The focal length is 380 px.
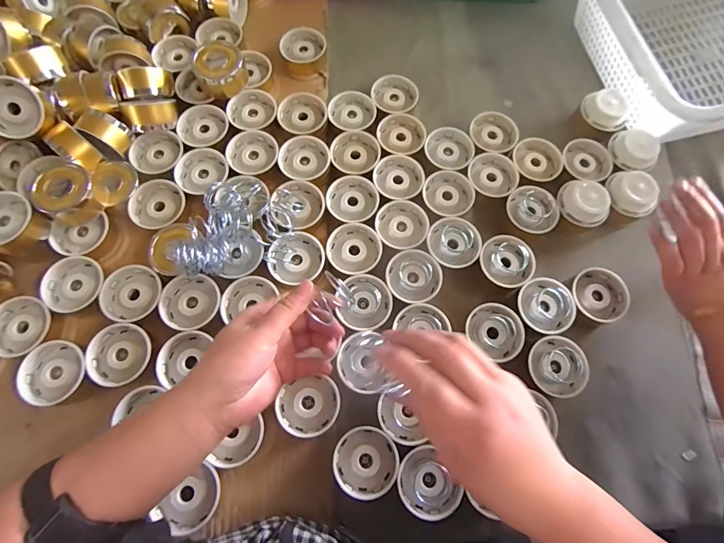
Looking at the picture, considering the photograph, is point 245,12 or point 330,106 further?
point 245,12

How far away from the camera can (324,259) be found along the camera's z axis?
0.46m

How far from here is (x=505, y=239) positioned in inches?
18.35

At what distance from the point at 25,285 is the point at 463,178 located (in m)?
0.57

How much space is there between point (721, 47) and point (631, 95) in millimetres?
194

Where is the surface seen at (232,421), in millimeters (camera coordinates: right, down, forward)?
(-99, 115, 294)

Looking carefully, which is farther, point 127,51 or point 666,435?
point 127,51

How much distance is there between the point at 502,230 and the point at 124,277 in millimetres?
471

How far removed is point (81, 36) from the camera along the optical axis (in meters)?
0.52

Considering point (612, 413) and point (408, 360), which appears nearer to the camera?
point (408, 360)

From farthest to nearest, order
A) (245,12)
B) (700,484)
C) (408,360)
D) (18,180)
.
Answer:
(245,12), (18,180), (700,484), (408,360)

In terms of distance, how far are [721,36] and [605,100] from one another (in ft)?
0.84

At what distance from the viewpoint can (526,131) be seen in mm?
564

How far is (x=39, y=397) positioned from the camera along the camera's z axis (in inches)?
16.35

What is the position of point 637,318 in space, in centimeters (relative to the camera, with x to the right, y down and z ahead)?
(34.8, 5.9, 48.5)

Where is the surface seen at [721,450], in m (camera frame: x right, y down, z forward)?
(0.400, 0.198, 0.426)

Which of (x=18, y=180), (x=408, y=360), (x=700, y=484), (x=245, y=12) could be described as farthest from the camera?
(x=245, y=12)

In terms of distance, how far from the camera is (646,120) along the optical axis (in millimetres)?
526

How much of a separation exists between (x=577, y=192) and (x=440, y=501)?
39.6 centimetres

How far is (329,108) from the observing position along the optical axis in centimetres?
53.8

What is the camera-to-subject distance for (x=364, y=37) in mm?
611

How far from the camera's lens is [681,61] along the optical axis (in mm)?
577

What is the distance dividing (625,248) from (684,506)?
0.30 metres
